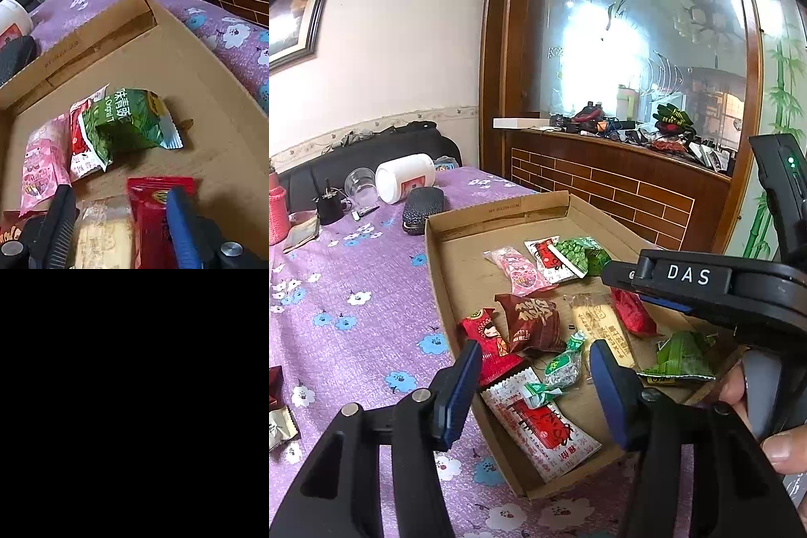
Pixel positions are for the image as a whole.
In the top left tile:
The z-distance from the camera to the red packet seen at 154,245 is 11.6 centimeters.
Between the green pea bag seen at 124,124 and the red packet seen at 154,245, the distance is 7.4 centimeters.
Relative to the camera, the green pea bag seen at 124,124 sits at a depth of 16.6 centimeters.
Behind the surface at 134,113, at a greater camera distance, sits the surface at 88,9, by 24.4 centimeters.
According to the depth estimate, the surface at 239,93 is 13.7 centimeters from the camera.
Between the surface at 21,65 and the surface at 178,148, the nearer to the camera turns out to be the surface at 178,148.
